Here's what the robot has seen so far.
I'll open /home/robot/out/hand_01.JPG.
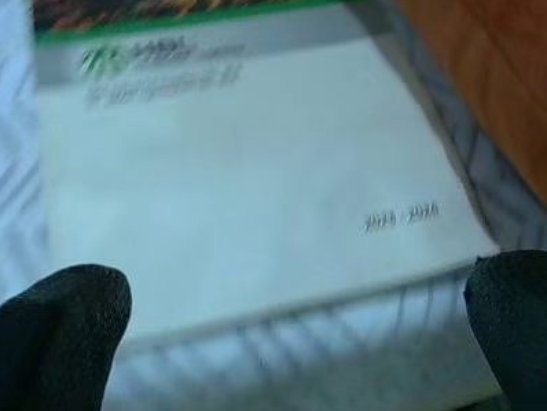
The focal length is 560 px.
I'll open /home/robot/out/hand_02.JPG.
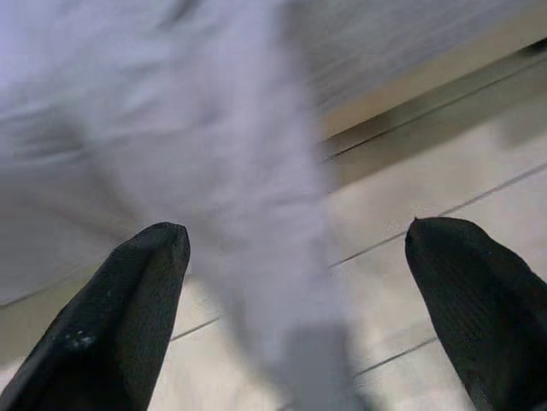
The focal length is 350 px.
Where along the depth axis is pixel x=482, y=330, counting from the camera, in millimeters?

Around 67 millimetres.

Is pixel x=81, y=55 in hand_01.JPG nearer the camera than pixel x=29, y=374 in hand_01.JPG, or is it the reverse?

Pixel x=29, y=374 in hand_01.JPG.

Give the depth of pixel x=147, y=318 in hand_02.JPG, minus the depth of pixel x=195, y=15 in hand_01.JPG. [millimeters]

-216 millimetres.

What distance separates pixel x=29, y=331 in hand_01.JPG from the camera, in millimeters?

Around 69 millimetres.

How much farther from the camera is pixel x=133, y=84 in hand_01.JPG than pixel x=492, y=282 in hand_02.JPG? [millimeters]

193 millimetres.

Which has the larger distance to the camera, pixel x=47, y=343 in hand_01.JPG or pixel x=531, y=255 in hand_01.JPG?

Pixel x=531, y=255 in hand_01.JPG.

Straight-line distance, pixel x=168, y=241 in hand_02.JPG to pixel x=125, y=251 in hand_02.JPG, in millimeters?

Around 11 millimetres.

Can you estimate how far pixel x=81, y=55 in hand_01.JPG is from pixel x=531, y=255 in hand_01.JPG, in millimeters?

Around 234 millimetres.

